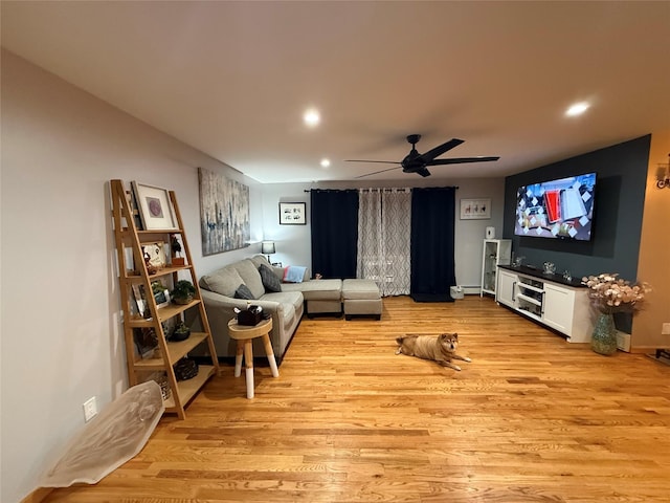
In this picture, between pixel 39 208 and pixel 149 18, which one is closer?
pixel 149 18

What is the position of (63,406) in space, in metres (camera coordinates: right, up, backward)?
(-1.63, -0.93, -1.64)

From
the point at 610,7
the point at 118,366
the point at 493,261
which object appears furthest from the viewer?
the point at 493,261

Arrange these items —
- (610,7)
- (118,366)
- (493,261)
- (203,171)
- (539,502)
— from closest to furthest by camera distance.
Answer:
(610,7) → (539,502) → (118,366) → (203,171) → (493,261)

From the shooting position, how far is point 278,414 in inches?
84.9

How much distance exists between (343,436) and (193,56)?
2479 mm

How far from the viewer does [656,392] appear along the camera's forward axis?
236cm

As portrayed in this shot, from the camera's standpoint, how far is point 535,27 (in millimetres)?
1232

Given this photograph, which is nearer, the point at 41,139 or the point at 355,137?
the point at 41,139

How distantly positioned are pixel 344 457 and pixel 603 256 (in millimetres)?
3737

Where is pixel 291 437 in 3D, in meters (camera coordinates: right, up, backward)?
(-0.30, -1.30, -1.92)

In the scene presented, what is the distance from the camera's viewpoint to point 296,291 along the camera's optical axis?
4.10 m

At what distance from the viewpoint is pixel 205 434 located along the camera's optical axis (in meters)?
1.96

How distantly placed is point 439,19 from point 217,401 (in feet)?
9.61

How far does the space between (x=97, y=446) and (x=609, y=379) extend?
4.13m

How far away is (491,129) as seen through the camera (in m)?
2.53

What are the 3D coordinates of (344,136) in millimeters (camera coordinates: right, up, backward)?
(98, 1126, -2688)

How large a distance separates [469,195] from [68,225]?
18.8 ft

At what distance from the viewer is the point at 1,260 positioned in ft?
4.41

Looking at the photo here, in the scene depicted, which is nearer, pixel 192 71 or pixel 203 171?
pixel 192 71

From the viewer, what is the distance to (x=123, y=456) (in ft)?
5.69

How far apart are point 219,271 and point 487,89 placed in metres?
3.10

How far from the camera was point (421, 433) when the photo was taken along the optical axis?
1935 millimetres
